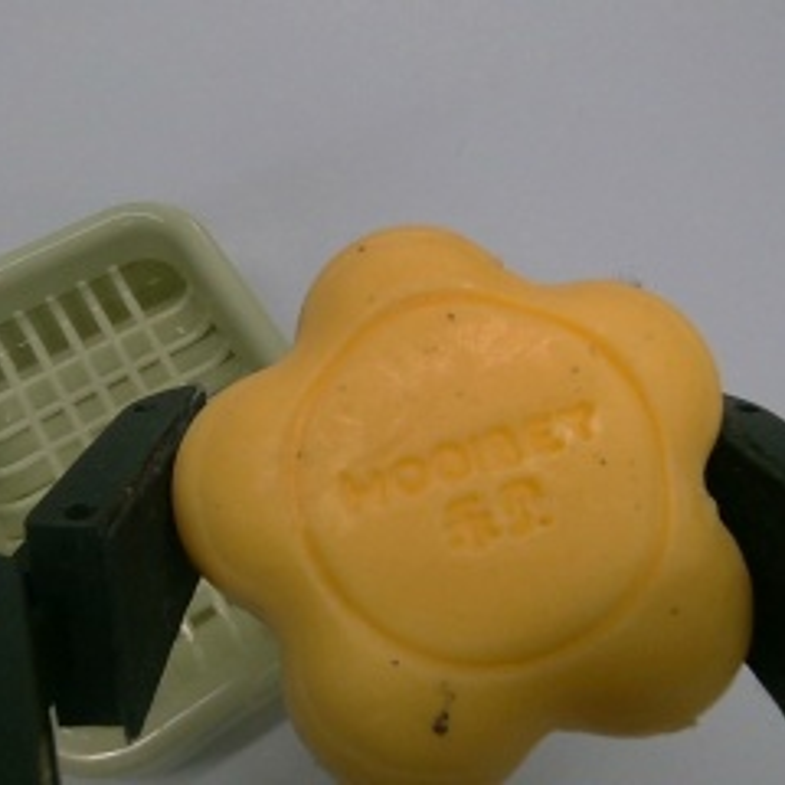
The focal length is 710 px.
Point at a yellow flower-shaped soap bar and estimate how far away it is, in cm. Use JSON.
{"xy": [443, 502], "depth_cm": 6.8}
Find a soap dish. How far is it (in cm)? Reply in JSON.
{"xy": [112, 315], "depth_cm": 18.9}
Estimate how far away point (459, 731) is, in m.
0.065
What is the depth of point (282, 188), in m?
0.230
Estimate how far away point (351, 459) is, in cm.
6.9
